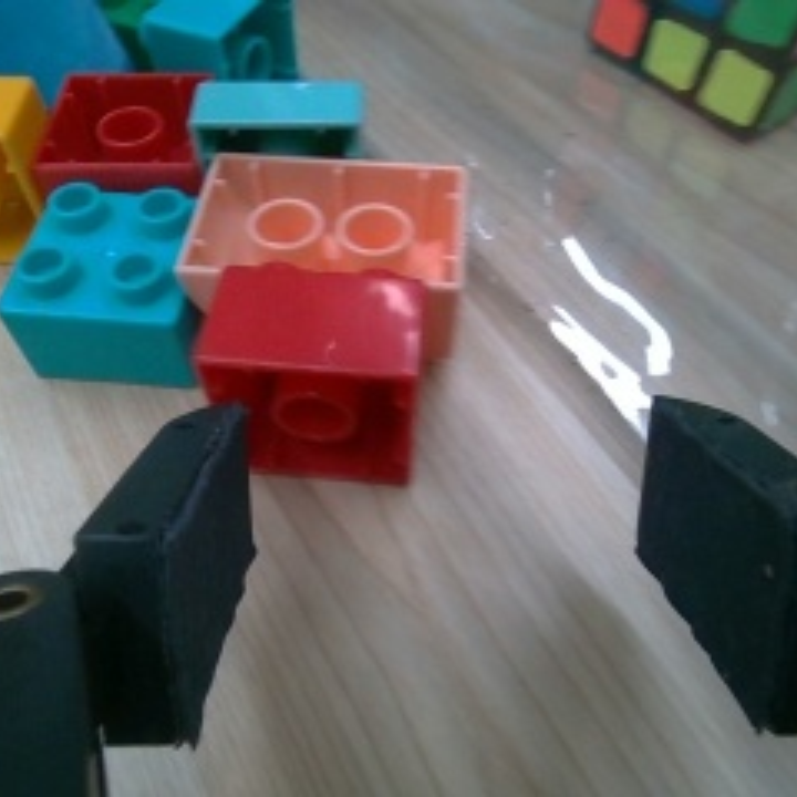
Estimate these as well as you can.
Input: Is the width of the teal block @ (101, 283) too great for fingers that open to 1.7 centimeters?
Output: yes
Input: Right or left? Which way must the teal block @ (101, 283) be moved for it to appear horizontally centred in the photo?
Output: right
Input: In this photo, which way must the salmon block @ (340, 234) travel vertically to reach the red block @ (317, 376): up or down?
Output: down
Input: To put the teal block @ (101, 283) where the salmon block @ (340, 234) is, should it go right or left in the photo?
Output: right
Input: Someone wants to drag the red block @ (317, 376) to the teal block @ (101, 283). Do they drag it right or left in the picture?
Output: left
